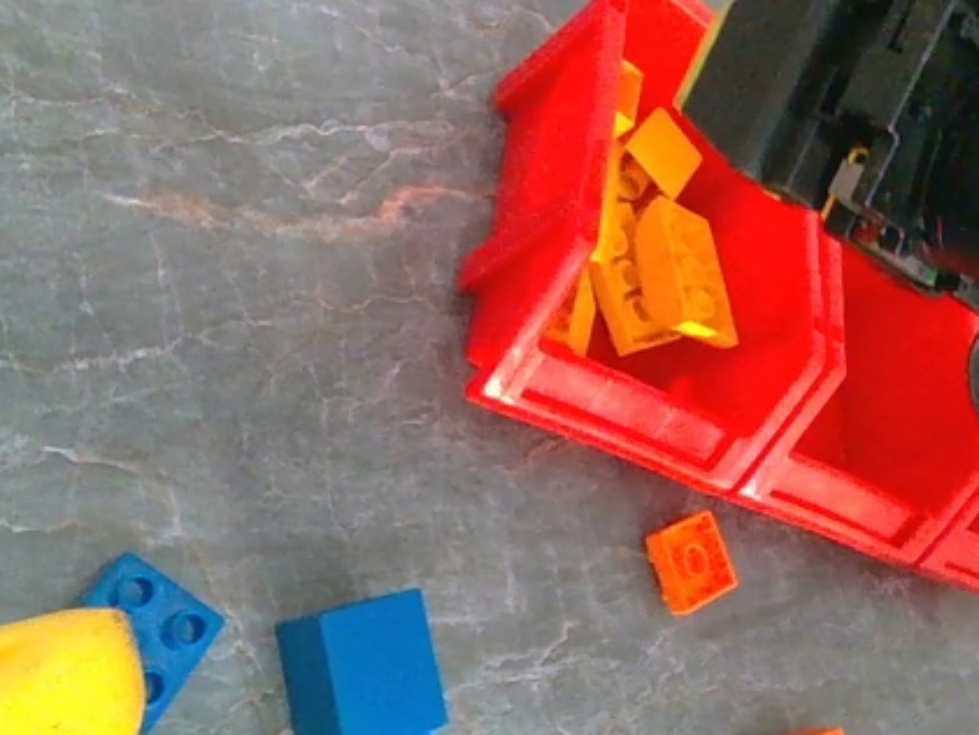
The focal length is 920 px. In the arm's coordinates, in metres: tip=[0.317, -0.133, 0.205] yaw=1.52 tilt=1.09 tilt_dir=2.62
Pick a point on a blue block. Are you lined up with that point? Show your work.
Blue block: pixel (366, 680)
Spot straight below the gripper: (81, 721)
Gap right in the image ≈ 0.061 m
Gap up in the image ≈ 0.011 m
Image right, in the arm's axes = (cos(yaw), sin(yaw)) = (cos(1.52), sin(1.52)) = (0.051, 0.999)
Image up, in the arm's axes = (-sin(yaw), cos(yaw)) = (-0.999, 0.051)
Move = gap right * image right + gap up * image up = 0.061 * (0.051, 0.999) + 0.011 * (-0.999, 0.051) = (-0.008, 0.061) m
Goal = tip + move = (0.317, -0.133) + (-0.008, 0.061) = (0.309, -0.072) m
Distance to move = sqrt((-0.008)^2 + 0.061^2) = 0.062 m
Lined up (within 0.02 m)? 0.062 >= 0.02, so no
